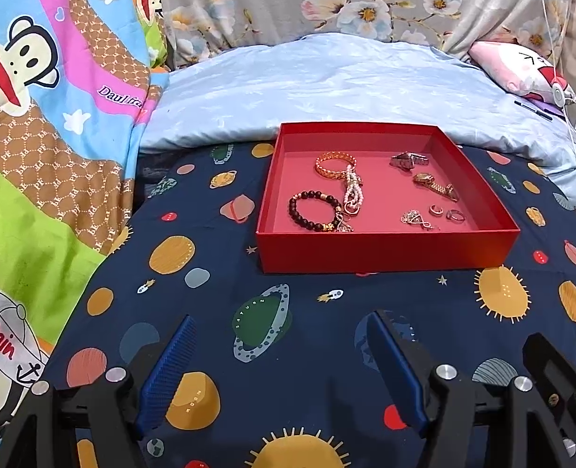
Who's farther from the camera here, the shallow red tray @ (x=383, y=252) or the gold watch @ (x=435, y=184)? It would be the gold watch.
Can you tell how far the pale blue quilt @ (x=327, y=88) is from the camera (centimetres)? Roughly 56.6 centimetres from the viewpoint.
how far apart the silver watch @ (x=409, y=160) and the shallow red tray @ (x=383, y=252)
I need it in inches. 7.5 inches
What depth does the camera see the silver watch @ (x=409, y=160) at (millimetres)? 359 millimetres, roughly.
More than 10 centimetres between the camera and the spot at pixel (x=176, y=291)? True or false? True.
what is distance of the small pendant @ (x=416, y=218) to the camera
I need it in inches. Roughly 11.8 inches.
